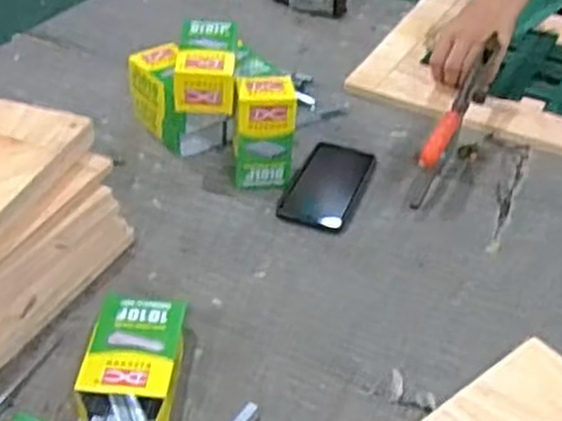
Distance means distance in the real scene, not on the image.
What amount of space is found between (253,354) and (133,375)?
115 mm

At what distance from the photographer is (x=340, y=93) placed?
3.586ft

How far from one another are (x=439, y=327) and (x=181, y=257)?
0.267 m

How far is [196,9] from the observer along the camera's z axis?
1277 mm

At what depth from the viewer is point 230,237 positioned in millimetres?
834

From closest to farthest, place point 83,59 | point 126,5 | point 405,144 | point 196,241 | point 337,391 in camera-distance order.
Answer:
point 337,391
point 196,241
point 405,144
point 83,59
point 126,5

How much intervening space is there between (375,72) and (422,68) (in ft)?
0.229

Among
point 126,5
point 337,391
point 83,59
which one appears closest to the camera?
point 337,391

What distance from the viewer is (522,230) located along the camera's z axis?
0.865 metres

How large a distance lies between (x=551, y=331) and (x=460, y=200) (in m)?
0.210

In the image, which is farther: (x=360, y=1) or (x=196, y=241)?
(x=360, y=1)

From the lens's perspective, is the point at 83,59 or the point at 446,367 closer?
the point at 446,367

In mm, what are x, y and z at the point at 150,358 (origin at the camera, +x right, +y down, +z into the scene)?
(-108, 122, 647)

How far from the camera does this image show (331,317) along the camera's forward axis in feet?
2.433

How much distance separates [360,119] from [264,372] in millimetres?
457

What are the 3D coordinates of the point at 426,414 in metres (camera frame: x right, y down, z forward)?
(0.121, 0.170, 0.653)

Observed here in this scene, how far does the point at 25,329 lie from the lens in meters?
0.691

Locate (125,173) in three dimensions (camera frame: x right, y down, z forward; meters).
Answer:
(-0.182, -0.043, 0.917)

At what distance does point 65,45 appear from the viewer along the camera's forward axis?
3.735 ft

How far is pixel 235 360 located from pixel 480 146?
46.6cm

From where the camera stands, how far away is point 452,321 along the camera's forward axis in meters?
0.750

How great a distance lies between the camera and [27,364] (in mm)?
682

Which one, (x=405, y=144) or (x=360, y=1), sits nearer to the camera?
(x=405, y=144)
